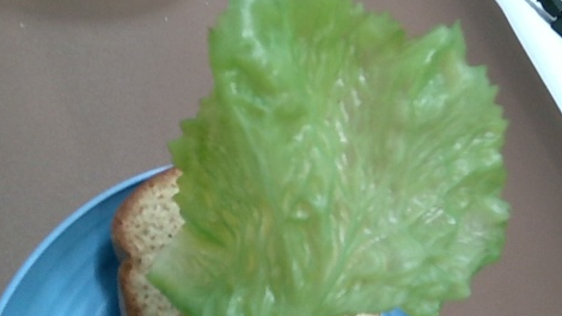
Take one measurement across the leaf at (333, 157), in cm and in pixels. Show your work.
True size: about 10.9 cm
Edges: (171, 301), (464, 43)
Apparent size = sqrt((464 - 171)^2 + (301 - 43)^2) = 390 px
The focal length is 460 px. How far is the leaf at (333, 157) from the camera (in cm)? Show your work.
Distance from the camera = focal length * true size / apparent size = 460 * 10.9 / 390 = 12.9 cm
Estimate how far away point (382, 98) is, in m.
0.12
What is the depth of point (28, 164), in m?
0.21
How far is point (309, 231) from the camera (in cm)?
12.2
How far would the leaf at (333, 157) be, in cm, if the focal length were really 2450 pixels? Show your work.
Distance from the camera = focal length * true size / apparent size = 2450 * 10.9 / 390 = 68.5 cm
